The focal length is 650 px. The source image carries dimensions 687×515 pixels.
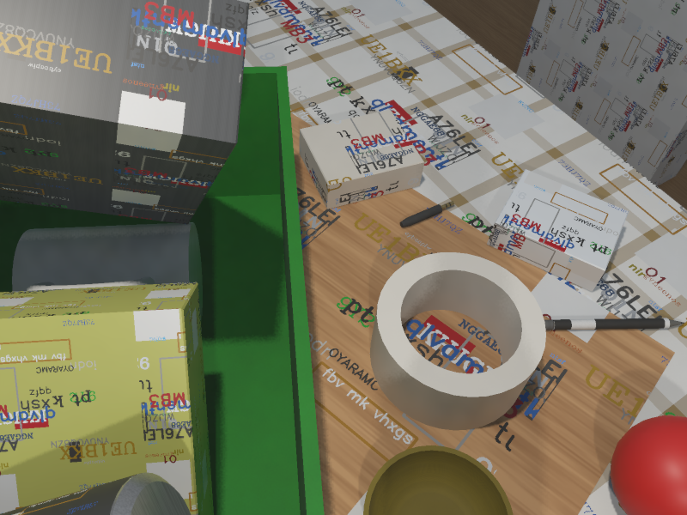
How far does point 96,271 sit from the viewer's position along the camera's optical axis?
382 millimetres

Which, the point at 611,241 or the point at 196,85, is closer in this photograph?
the point at 196,85

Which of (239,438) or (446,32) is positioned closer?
(239,438)

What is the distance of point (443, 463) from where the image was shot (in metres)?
0.38

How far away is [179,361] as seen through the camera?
0.889 feet

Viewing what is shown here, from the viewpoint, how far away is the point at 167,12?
10.54 inches

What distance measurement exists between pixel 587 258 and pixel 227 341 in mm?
261

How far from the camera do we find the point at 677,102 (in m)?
1.39

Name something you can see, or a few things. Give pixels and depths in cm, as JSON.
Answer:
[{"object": "plug", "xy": [424, 215], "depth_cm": 51.1}, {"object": "box", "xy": [558, 229], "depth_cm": 48.1}]

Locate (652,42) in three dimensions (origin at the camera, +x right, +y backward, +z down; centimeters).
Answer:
(65.8, -138.0, -45.9)

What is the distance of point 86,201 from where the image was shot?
0.37m

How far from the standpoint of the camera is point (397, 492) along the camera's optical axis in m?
0.38

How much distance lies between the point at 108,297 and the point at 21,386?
52 millimetres

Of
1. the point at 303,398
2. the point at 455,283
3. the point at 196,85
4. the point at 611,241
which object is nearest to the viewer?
the point at 196,85

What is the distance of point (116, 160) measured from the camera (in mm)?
297

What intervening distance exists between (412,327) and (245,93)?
0.20 m

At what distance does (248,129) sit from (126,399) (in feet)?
0.81

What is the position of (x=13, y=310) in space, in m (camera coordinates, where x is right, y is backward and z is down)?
(-0.140, -0.275, 0.022)
